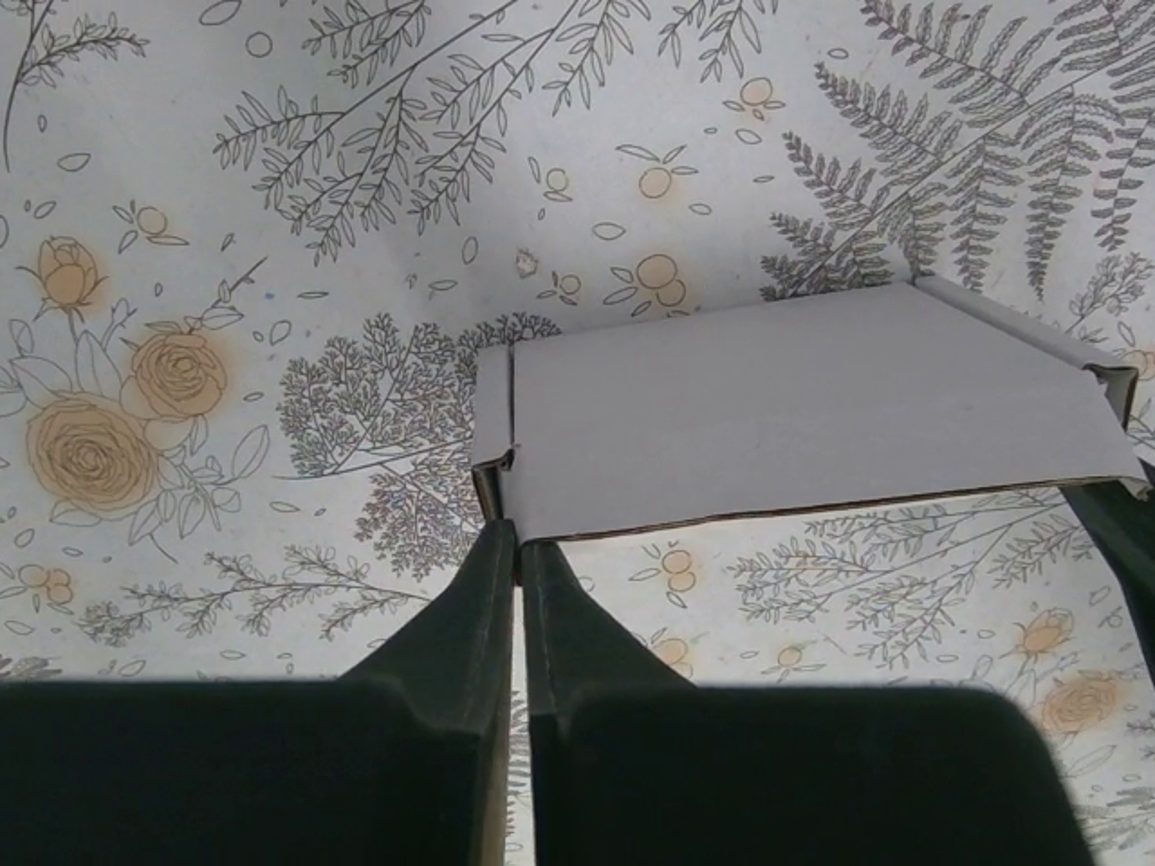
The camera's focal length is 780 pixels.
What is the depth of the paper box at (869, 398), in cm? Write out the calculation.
Real size ≈ 12.9 cm
Edges: (474, 430), (1135, 377)
Apparent size = √((1135 - 474)² + (430 - 377)²) = 663 px
Depth = focal length × real size / apparent size = 780 × 12.9 / 663 = 15.2 cm
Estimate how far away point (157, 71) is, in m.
0.196
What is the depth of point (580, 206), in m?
0.212
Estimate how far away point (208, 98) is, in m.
0.199
